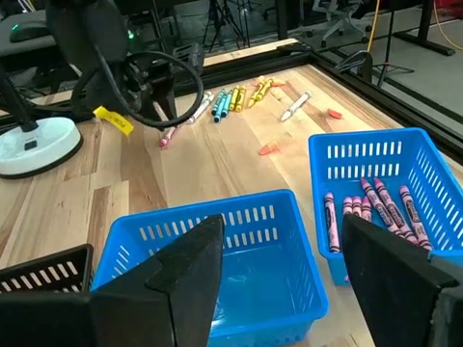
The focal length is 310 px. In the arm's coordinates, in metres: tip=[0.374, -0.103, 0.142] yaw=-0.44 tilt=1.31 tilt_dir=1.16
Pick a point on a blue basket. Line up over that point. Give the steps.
Blue basket: at (272, 298)
Going straight down, the gripper lands: below the picture
Error right in the picture ≈ -0.018 m
Error up in the picture ≈ 0.066 m
Picture right, in the arm's axes = (cos(yaw), sin(yaw)) = (cos(-0.44), sin(-0.44)) = (0.905, -0.426)
Picture up, in the arm's axes = (-sin(yaw), cos(yaw)) = (0.426, 0.905)
Move = error right * picture right + error up * picture up = -0.018 * (0.905, -0.426) + 0.066 * (0.426, 0.905) = (0.012, 0.067) m
Target = tip + move = (0.374, -0.103) + (0.012, 0.067) = (0.386, -0.036) m
Length of the move = sqrt(0.012^2 + 0.067^2) = 0.068 m
Lined up before moving (within 0.02 m)? 0.068 >= 0.02, so no
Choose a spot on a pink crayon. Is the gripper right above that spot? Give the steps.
Pink crayon: at (404, 193)
Going straight down, the gripper lands: below the picture
Error right in the picture ≈ 0.119 m
Error up in the picture ≈ 0.163 m
Picture right, in the arm's axes = (cos(yaw), sin(yaw)) = (cos(-0.44), sin(-0.44)) = (0.905, -0.426)
Picture up, in the arm's axes = (-sin(yaw), cos(yaw)) = (0.426, 0.905)
Move = error right * picture right + error up * picture up = 0.119 * (0.905, -0.426) + 0.163 * (0.426, 0.905) = (0.177, 0.097) m
Target = tip + move = (0.374, -0.103) + (0.177, 0.097) = (0.551, -0.006) m
Length of the move = sqrt(0.177^2 + 0.097^2) = 0.202 m
Lined up (within 0.02 m)? 0.202 >= 0.02, so no
